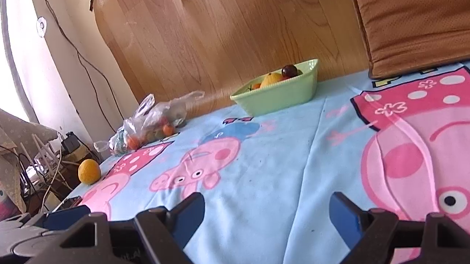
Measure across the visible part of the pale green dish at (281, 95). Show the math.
Physical size ≈ 15.2 cm
Edges: (238, 104), (317, 77)
Apparent size = √((317 − 238)² + (104 − 77)²) = 83 px
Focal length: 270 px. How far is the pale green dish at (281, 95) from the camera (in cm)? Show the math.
Depth = focal length × physical size ÷ apparent size = 270 × 15.2 ÷ 83 = 49.4 cm
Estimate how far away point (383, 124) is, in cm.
29.1
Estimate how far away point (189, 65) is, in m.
0.712
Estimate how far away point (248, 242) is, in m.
0.216
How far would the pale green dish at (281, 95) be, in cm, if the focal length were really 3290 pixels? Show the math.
Depth = focal length × physical size ÷ apparent size = 3290 × 15.2 ÷ 83 = 602.5 cm
